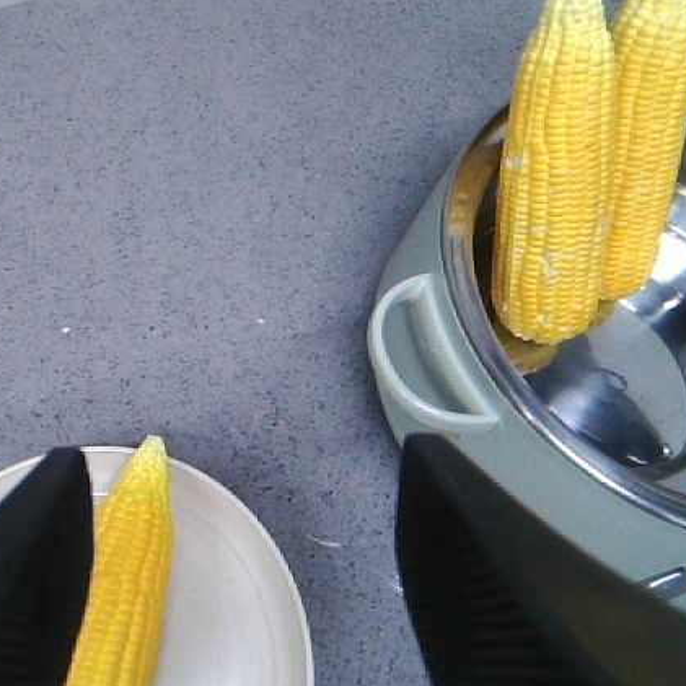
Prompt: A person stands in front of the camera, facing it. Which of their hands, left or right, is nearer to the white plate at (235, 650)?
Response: Right.

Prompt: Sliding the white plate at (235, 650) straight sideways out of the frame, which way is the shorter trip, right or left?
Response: Left.

